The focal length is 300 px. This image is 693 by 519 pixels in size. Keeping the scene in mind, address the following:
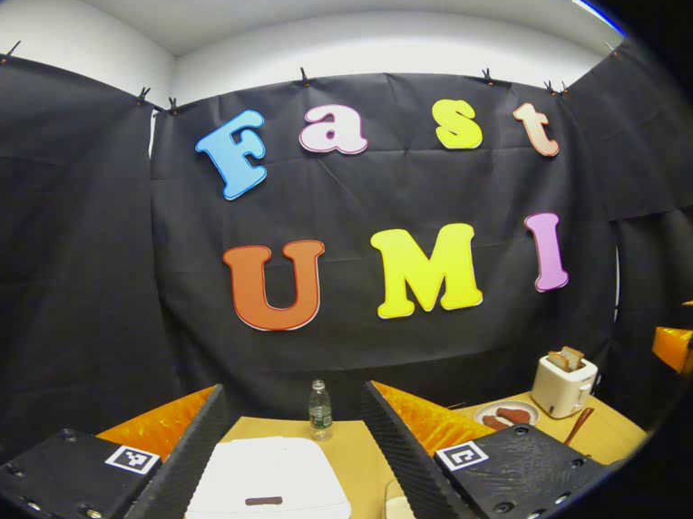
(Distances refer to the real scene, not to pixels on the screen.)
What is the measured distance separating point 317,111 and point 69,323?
1.075 metres

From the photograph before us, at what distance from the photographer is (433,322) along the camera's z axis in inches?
31.53

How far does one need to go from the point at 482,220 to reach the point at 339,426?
79.8 cm

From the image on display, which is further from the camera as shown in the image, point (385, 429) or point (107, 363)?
point (107, 363)

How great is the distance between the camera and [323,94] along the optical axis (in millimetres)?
900

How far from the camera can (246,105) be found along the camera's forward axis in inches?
34.37

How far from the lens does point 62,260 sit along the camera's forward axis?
0.463 m

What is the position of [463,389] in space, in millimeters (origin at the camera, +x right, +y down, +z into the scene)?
(388, 459, 785)

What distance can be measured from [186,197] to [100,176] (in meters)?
0.315

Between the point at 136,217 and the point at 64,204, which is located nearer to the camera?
the point at 64,204

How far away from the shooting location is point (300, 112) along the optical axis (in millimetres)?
891

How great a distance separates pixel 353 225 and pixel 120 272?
0.715 m

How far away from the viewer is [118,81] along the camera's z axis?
2.390ft

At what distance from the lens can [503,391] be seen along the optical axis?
80.4 centimetres

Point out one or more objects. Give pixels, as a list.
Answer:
- white rice cooker (266, 497)
- water bottle (319, 408)

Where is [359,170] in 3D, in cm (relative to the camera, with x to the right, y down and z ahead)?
(4.8, -31.5, 87.0)

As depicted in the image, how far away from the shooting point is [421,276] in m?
0.819

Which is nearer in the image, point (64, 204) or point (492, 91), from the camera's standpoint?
point (64, 204)
